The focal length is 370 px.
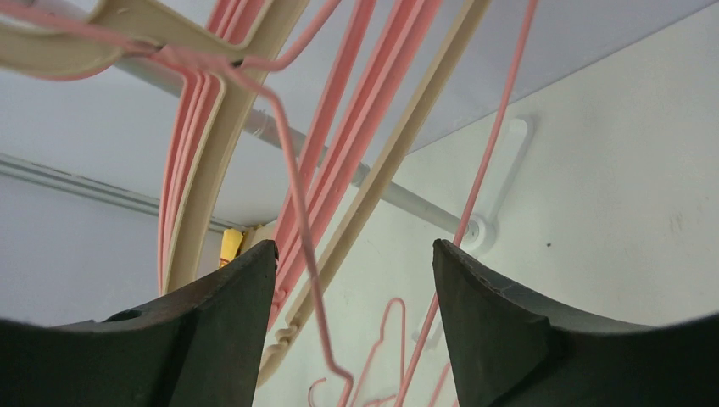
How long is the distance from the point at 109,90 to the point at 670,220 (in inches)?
29.93

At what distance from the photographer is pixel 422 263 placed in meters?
0.60

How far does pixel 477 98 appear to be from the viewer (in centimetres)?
57.5

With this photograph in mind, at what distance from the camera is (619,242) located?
1.364 ft

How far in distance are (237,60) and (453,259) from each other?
13.0 cm

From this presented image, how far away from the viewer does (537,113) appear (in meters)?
0.54

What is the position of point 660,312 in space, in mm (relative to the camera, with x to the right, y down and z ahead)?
(310, 110, 372)

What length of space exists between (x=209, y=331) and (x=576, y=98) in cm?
56.6

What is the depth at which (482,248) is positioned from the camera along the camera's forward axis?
1.698ft

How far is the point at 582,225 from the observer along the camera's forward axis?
44.8 cm

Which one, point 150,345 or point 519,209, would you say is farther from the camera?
point 519,209

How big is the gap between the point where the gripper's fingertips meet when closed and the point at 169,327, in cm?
9.0

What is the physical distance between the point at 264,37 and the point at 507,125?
19.15 inches

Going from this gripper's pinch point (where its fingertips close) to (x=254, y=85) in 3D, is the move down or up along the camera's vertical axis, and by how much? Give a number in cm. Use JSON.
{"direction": "up", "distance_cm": 7.3}

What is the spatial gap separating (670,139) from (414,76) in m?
0.32

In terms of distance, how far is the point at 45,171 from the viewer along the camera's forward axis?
732 millimetres

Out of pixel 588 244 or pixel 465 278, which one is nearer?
pixel 465 278

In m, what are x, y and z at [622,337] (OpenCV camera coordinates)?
(0.031, 0.016, 0.043)

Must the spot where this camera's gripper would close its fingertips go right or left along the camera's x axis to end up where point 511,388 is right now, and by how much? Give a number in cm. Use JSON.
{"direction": "right", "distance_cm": 3.3}

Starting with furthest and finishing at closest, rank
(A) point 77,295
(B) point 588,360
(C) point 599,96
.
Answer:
(A) point 77,295 → (C) point 599,96 → (B) point 588,360

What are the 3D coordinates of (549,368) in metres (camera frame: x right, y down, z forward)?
(0.032, 0.027, 0.060)

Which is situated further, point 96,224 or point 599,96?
point 96,224

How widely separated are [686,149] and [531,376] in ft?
1.56

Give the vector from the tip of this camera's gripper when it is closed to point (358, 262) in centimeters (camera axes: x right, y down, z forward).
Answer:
(0.3, 9.5, 56.1)

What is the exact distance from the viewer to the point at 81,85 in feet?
1.80

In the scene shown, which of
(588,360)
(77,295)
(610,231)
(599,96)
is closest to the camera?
(588,360)

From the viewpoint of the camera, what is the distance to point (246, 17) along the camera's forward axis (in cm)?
19.4
